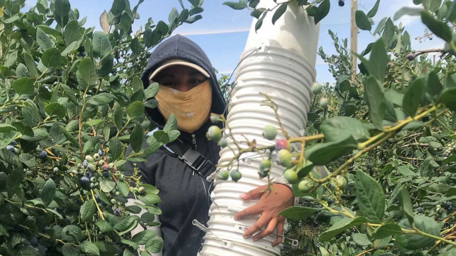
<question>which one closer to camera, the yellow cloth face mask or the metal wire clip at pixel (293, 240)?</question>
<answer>metal wire clip</answer>
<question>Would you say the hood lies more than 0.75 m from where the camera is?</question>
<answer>yes</answer>
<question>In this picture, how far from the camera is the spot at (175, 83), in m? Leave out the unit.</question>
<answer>1.71</answer>
